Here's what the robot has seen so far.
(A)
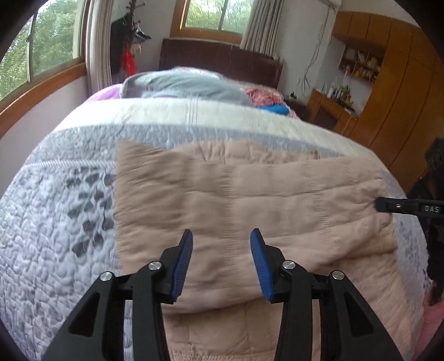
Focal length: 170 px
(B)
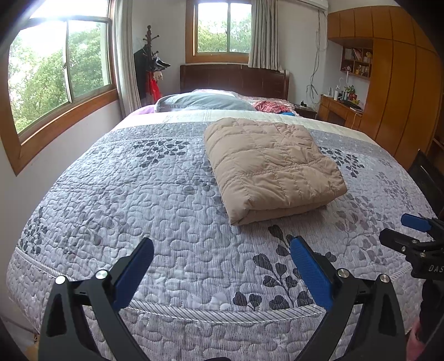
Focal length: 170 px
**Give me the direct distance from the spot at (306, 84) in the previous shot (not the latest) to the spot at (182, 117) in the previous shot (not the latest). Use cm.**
approximately 280.3 cm

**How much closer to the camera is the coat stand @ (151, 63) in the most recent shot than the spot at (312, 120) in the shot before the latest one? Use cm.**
72.4 cm

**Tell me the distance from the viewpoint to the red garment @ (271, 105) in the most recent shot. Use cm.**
approximately 159.5 cm

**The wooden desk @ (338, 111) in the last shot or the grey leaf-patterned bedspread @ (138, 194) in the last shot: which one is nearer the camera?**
the grey leaf-patterned bedspread

